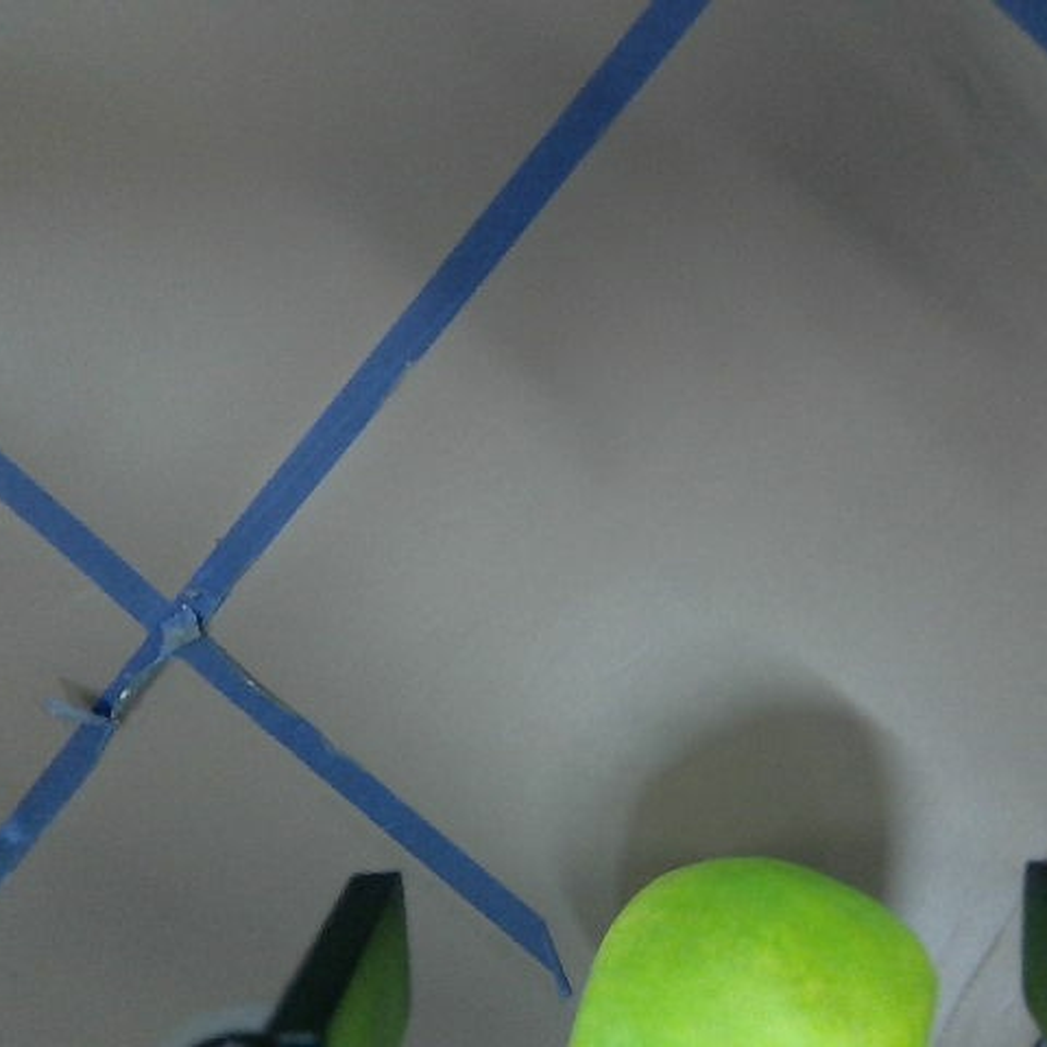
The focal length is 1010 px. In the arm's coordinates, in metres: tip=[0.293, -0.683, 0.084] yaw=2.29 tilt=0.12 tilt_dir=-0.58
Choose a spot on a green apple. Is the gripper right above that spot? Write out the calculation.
Green apple: pixel (738, 949)
Going straight down, the gripper lands at: (722, 707)
Gap right in the image: about 0.004 m
Gap up in the image: about -0.039 m
Image right, in the arm's axes = (cos(yaw), sin(yaw)) = (cos(2.29), sin(2.29)) = (-0.659, 0.752)
Image up, in the arm's axes = (-sin(yaw), cos(yaw)) = (-0.752, -0.659)
Move = gap right * image right + gap up * image up = 0.004 * (-0.659, 0.752) + (-0.039) * (-0.752, -0.659) = (0.027, 0.029) m
Goal = tip + move = (0.293, -0.683) + (0.027, 0.029) = (0.320, -0.654) m
Length of the move = sqrt(0.027^2 + 0.029^2) = 0.040 m
Lined up (within 0.02 m)? 0.040 >= 0.02, so no
